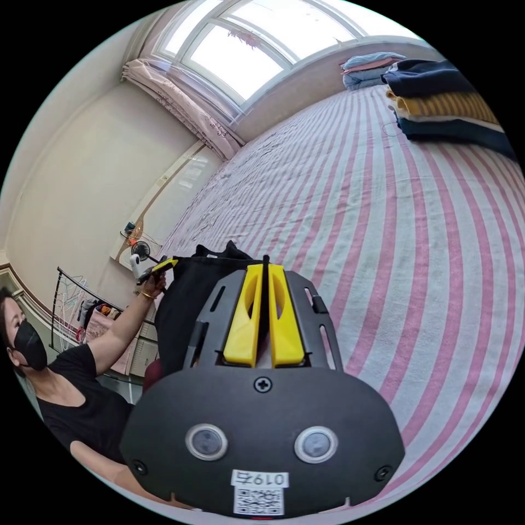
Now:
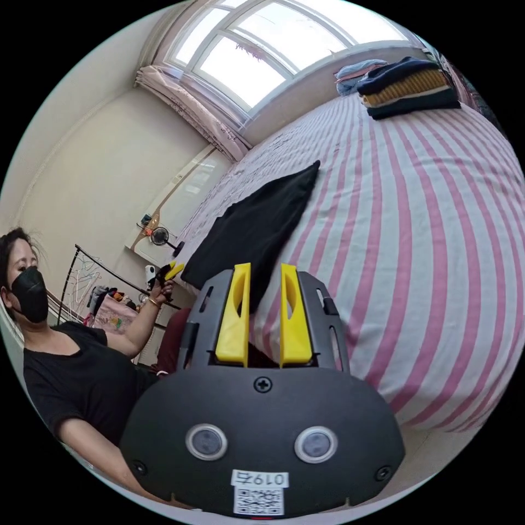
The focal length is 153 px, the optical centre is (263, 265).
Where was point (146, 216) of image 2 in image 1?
[129, 225]
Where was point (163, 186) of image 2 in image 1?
[147, 189]
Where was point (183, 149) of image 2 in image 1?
[170, 146]
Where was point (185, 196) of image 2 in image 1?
[171, 198]
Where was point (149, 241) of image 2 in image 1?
[132, 252]
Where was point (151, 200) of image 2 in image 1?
[134, 206]
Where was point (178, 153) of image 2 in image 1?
[163, 152]
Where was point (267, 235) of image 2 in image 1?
hidden
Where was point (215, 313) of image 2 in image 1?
moved
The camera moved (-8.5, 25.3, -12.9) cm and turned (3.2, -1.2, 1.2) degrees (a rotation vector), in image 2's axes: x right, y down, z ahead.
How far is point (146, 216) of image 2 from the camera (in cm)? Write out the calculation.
Same point in image 1: (129, 225)
Lens distortion: too large to triangulate
Depth ≈ 160.4 cm
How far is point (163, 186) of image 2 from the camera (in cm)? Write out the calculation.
Same point in image 1: (147, 189)
Lens distortion: too large to triangulate
Depth ≈ 174.1 cm
